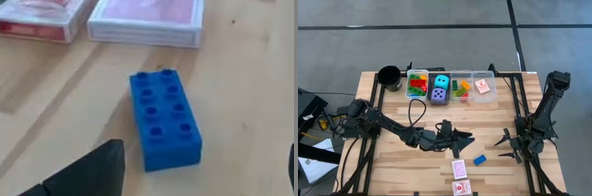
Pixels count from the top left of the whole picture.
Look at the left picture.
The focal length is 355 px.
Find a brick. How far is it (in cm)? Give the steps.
Pixel: (164, 119)
Endpoints: (136, 124), (192, 113)
Span in pixels = √((192 − 136)² + (124 − 113)²) = 57 px
Physical span ≈ 3.2 cm
Distance from the camera = focal length × physical span / span in pixels = 355 × 3.2 / 57 = 19.9 cm
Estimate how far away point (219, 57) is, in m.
0.28
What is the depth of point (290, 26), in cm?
31.7
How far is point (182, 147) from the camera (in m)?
0.19
